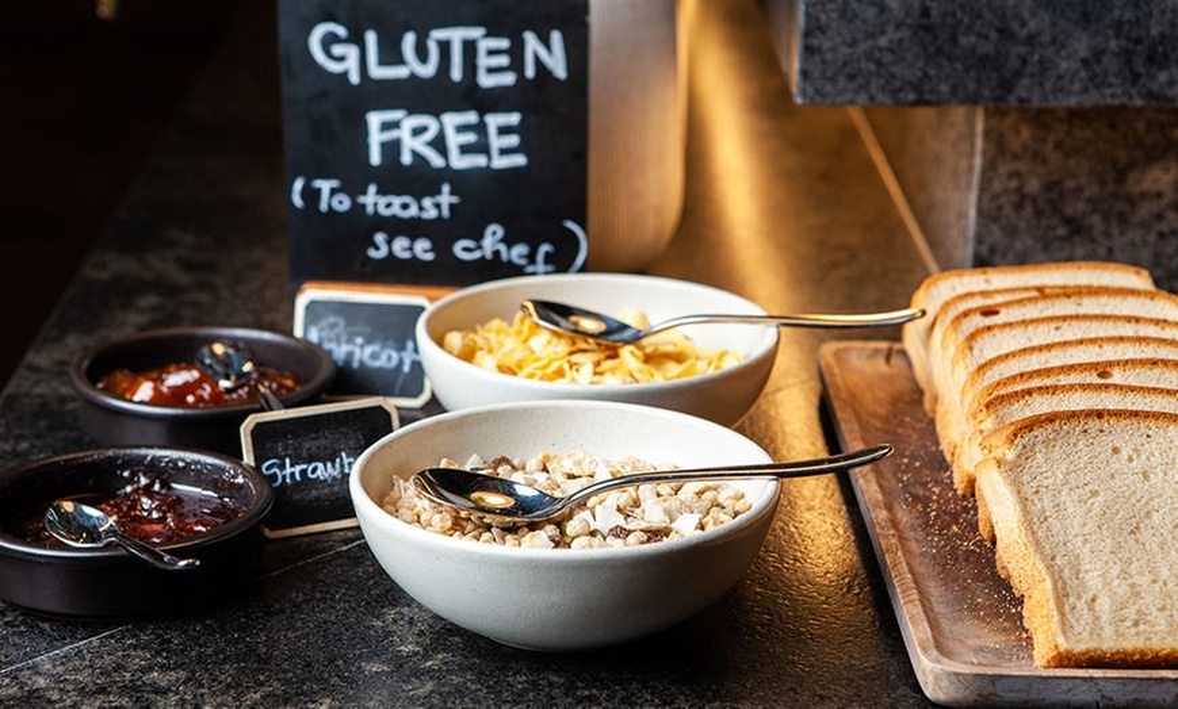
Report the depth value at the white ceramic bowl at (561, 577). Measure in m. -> 0.740
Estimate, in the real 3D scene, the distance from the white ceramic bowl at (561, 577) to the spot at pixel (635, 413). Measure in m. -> 0.141
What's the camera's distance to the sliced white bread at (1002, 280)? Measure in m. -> 1.047
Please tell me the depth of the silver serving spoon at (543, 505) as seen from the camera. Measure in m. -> 0.802
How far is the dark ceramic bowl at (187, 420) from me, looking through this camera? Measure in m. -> 0.910
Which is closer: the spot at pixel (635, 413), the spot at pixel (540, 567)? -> spot at pixel (540, 567)
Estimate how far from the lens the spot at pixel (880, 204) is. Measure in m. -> 1.406
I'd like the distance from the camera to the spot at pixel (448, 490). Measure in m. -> 0.806
